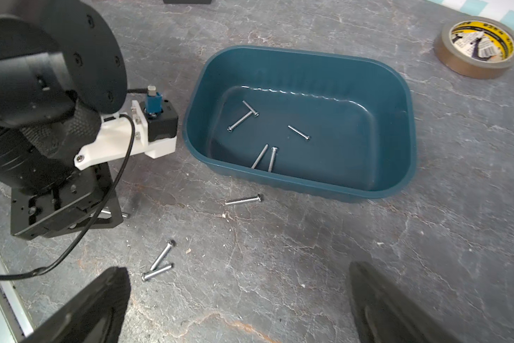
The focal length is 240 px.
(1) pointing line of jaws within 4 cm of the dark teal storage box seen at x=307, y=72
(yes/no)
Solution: no
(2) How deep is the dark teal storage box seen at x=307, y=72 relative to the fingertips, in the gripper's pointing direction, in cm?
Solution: approximately 28.5 cm
